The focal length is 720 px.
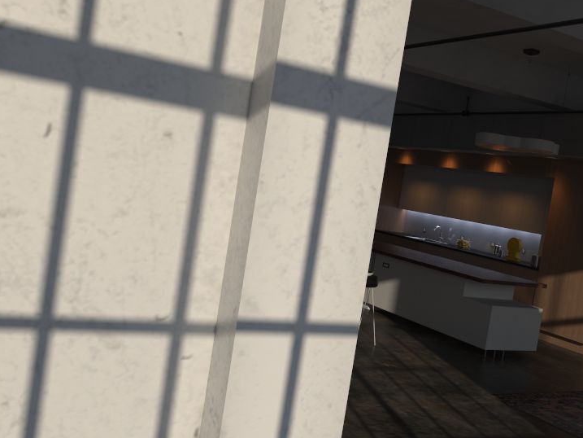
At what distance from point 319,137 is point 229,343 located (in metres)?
0.62

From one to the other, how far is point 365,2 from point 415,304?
8.33 meters

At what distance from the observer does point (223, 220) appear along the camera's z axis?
205 cm

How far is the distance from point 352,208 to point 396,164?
1292 cm

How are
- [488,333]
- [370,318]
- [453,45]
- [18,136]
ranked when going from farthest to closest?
[370,318]
[453,45]
[488,333]
[18,136]

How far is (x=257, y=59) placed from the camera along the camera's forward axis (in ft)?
6.66

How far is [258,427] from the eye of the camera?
2032 mm

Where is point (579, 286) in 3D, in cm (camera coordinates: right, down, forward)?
(410, 97, 1015)

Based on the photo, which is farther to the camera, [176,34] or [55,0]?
[176,34]

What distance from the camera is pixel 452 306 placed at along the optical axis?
936 cm

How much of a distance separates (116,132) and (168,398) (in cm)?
76

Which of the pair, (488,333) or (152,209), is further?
(488,333)

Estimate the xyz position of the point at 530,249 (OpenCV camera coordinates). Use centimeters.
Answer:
(403, 51, 1204)

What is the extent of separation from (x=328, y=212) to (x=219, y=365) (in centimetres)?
53

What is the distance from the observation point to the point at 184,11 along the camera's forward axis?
6.32 feet

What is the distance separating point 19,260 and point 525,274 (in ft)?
33.6

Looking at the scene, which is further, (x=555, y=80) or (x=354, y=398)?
(x=555, y=80)

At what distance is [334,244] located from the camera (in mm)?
2079

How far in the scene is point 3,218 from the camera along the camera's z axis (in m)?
1.78

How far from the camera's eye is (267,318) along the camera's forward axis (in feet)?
6.57

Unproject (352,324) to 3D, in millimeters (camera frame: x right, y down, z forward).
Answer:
(182, 314, 2143)

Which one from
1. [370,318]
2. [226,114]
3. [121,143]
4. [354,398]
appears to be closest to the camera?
[121,143]

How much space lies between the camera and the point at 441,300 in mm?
9551
